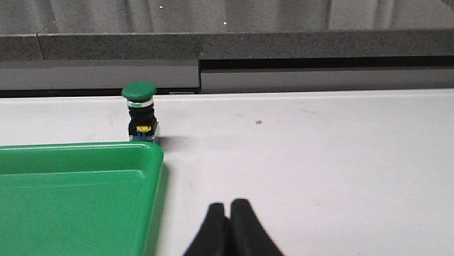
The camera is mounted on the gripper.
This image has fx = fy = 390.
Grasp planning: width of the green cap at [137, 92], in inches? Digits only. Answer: 1.4
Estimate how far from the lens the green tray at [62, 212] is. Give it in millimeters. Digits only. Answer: 372
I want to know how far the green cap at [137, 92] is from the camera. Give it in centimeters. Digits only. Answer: 43.0
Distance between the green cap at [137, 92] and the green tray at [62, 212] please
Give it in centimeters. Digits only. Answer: 14.2
